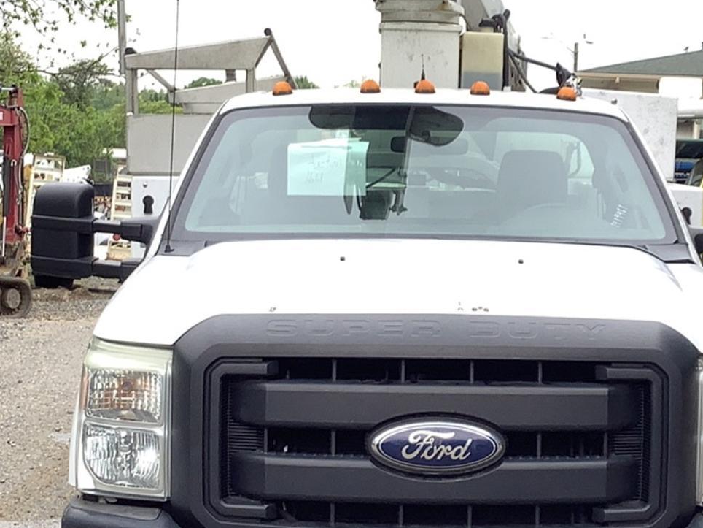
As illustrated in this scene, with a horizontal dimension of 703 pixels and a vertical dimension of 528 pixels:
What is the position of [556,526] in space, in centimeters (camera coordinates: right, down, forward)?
(53, 68, 347)

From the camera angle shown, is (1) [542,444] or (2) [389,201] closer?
(1) [542,444]

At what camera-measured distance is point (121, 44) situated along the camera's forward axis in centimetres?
1863

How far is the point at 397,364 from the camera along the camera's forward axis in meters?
3.47

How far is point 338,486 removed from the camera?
344cm

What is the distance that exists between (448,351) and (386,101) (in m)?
1.85

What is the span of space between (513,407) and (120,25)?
1382 centimetres

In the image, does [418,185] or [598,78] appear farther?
[598,78]

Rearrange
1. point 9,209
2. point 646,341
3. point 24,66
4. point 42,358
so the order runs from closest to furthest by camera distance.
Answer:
1. point 646,341
2. point 42,358
3. point 9,209
4. point 24,66

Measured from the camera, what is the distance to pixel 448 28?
1074cm

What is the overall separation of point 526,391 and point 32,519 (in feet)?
12.4

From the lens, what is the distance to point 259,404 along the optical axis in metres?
3.47

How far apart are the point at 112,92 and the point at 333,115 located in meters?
25.7

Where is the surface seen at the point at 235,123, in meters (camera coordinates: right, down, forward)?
(-0.43, -0.53, 5.14)

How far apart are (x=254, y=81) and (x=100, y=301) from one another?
3656 millimetres

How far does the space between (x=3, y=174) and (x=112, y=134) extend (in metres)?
13.8

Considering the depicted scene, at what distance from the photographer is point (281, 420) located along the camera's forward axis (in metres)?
3.45

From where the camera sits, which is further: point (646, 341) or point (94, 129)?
point (94, 129)

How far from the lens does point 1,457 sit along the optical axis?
7962mm

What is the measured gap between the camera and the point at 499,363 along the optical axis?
3440mm

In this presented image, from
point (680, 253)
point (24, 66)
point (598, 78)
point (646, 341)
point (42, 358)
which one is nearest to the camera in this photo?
point (646, 341)

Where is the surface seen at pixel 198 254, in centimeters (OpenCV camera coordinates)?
(-49, -3, 436)

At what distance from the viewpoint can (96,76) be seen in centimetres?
2753
